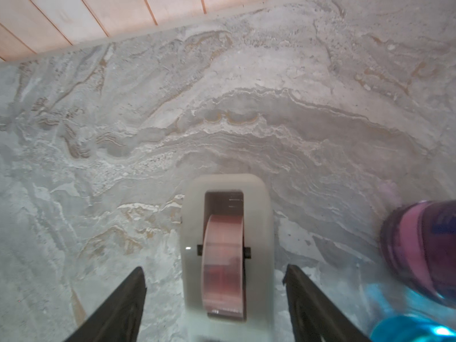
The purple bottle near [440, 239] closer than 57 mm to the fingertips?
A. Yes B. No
B

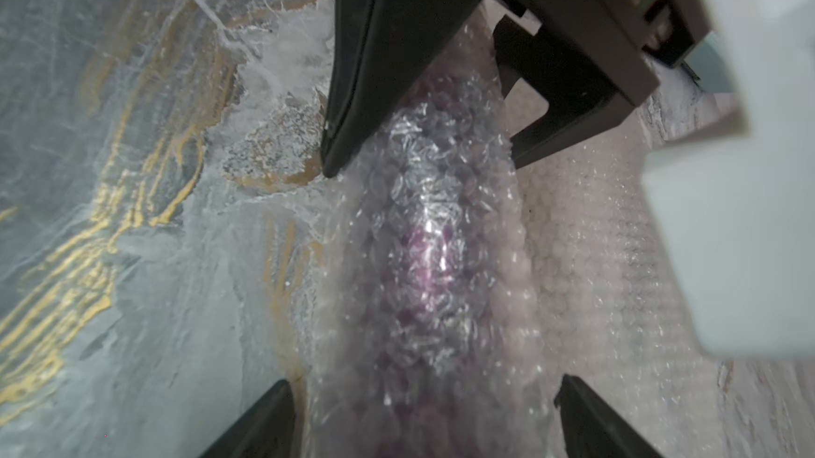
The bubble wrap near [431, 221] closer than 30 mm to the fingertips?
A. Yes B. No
B

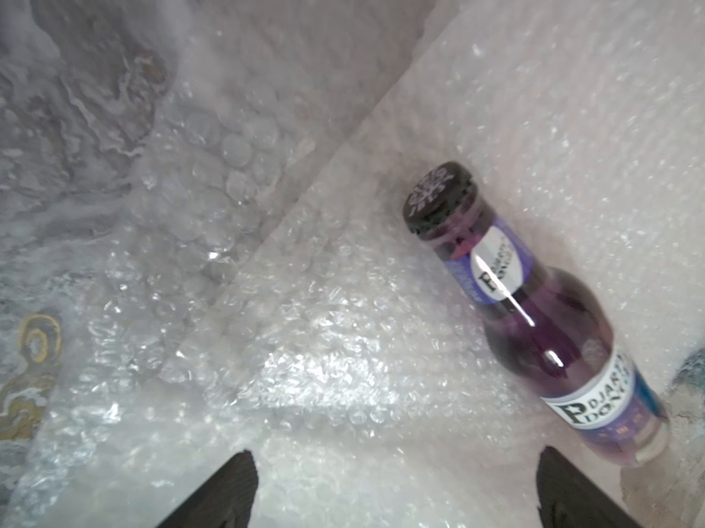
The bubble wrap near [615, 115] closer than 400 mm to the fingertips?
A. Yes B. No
A

